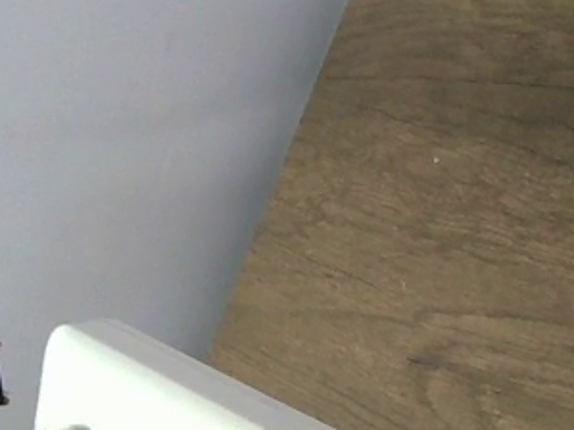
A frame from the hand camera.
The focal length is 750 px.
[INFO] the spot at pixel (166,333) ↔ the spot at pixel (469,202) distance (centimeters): 31.6
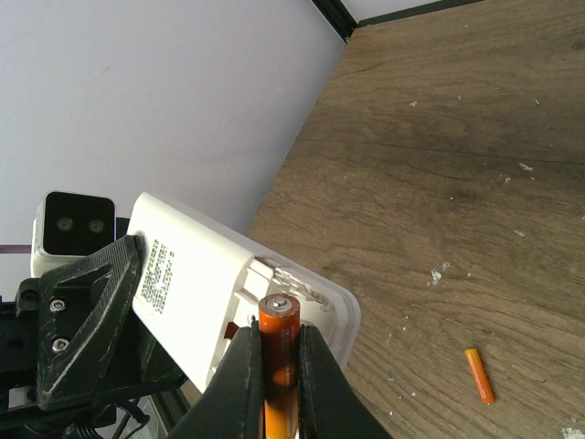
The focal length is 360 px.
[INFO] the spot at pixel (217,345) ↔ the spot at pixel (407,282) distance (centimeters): 31.2
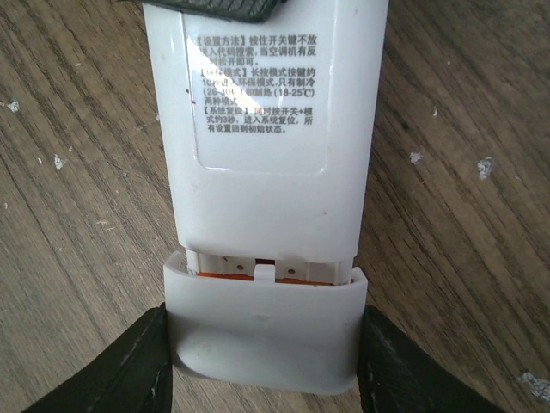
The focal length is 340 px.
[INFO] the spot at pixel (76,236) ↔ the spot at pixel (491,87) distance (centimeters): 16.8
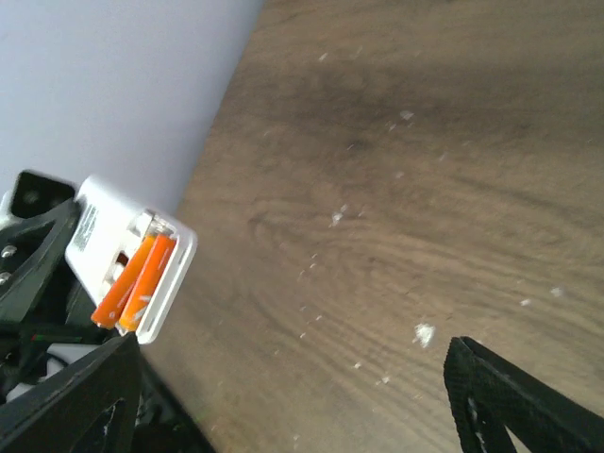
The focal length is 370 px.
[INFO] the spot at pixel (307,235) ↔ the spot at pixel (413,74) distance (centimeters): 22.4
